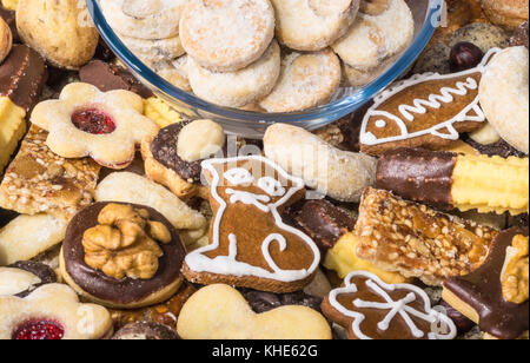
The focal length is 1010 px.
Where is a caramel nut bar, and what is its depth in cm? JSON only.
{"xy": [418, 238], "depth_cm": 34.2}
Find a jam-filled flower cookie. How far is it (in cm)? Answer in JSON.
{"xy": [94, 124], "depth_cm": 38.4}
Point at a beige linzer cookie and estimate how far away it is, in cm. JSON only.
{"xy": [245, 322], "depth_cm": 32.4}
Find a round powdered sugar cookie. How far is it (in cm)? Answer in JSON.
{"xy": [237, 80], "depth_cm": 35.2}
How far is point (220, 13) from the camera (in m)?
0.347
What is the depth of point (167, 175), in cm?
36.0
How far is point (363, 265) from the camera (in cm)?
34.8
